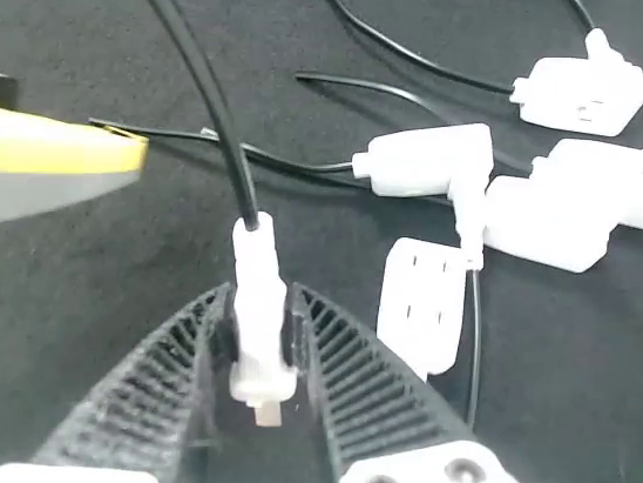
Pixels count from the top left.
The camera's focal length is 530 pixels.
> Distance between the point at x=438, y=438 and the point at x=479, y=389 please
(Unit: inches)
5.3 inches
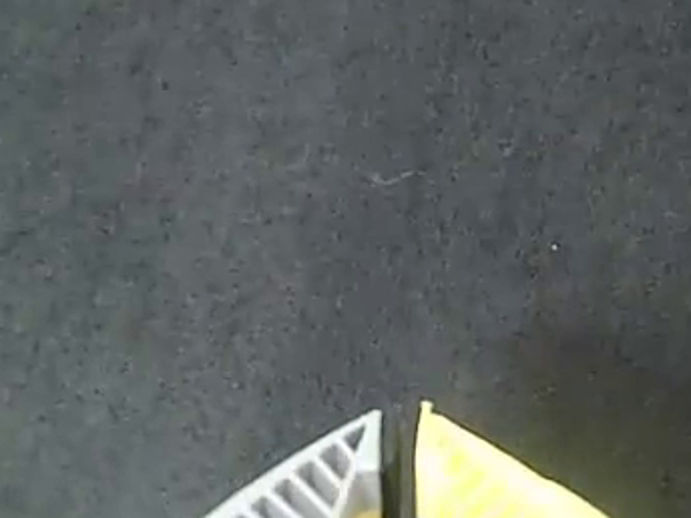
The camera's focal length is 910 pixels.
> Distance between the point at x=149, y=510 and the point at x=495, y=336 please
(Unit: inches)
2.7 inches
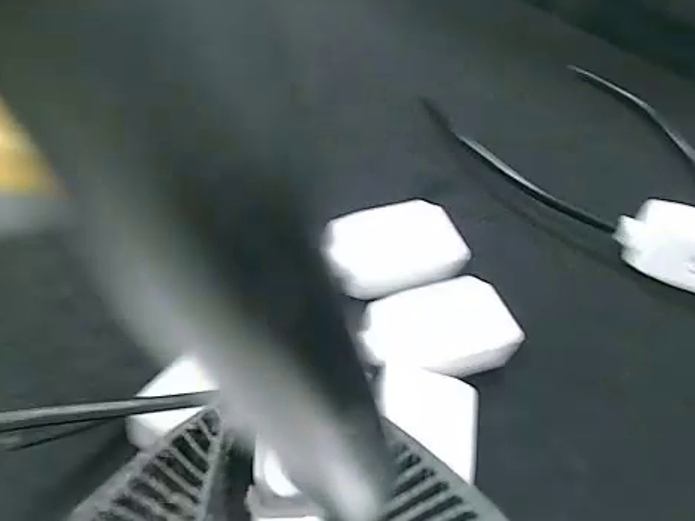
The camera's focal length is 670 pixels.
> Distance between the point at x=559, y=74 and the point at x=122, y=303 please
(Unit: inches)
9.8 inches
